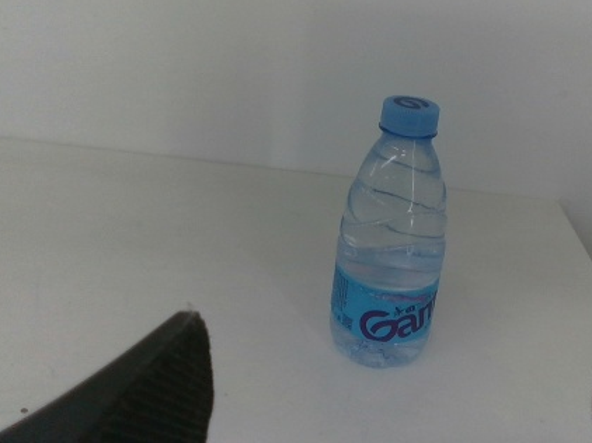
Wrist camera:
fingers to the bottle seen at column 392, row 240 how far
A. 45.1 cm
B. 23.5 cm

B

